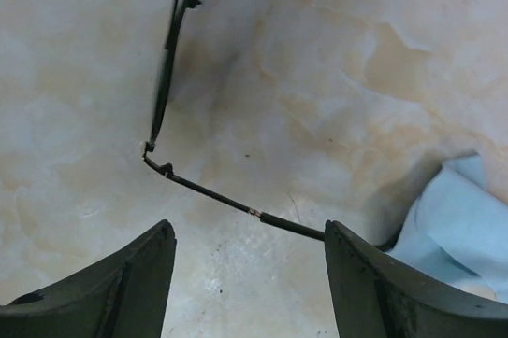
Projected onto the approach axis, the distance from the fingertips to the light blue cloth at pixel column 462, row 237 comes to 1.9 cm.
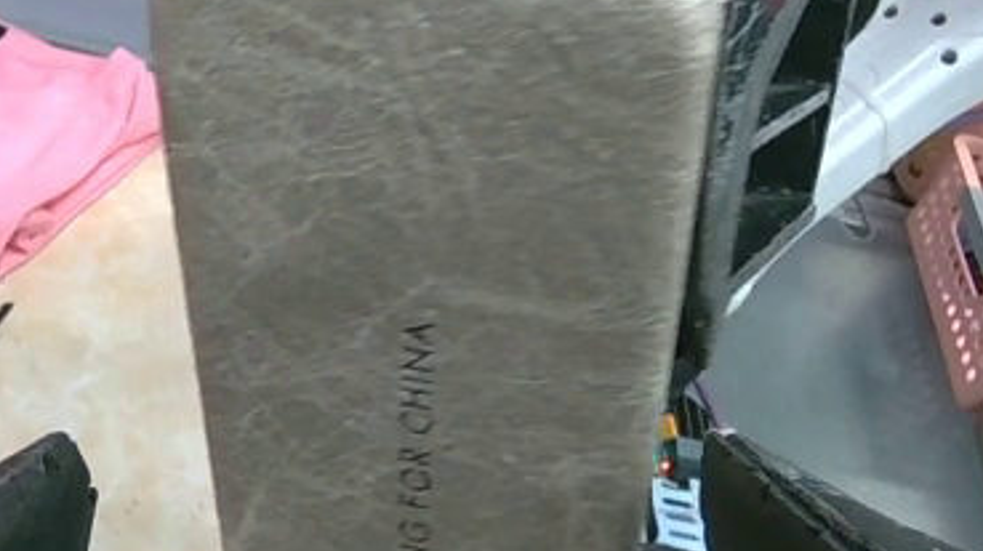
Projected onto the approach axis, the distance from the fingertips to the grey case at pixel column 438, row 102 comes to 1.1 cm.
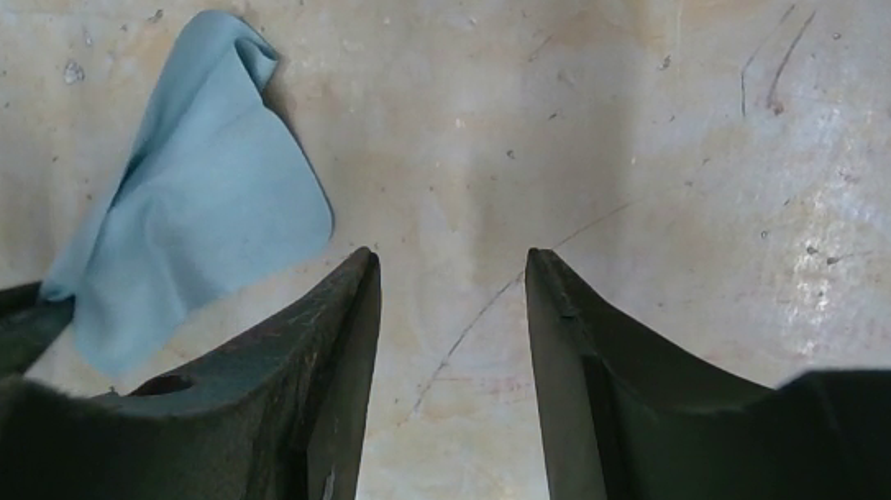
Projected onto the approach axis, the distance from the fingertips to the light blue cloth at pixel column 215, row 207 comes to 5.4 cm.
